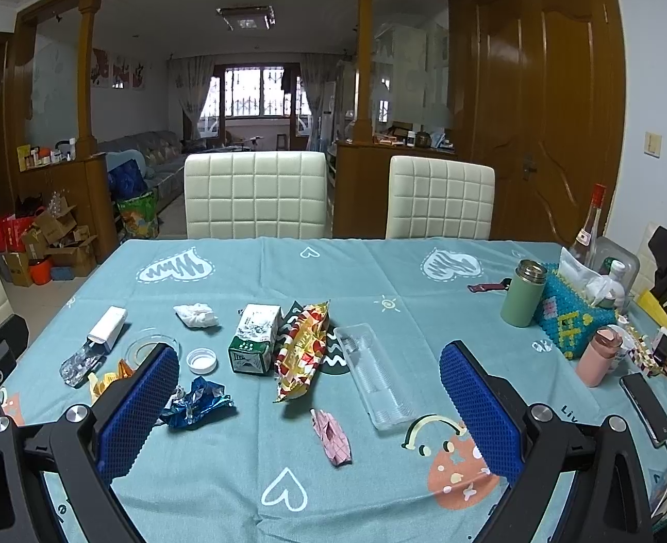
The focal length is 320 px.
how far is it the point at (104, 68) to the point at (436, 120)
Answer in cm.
about 385.3 centimeters
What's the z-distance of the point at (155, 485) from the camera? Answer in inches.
about 8.7 inches
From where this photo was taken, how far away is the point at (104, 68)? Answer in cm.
about 255.0 centimeters
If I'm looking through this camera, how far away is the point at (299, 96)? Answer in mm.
about 4825 millimeters
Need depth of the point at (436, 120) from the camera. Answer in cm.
about 226.7 centimeters
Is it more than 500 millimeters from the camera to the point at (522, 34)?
yes
